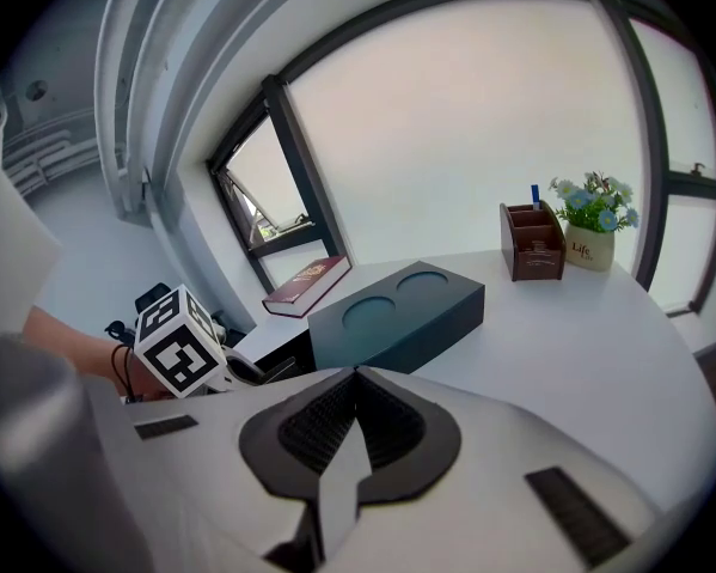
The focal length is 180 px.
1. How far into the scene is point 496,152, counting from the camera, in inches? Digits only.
18.7
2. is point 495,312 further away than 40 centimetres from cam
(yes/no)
no
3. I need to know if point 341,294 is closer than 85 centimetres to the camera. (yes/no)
yes
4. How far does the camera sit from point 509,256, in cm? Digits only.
29.7
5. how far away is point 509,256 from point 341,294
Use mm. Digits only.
405
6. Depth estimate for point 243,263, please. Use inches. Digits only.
53.4
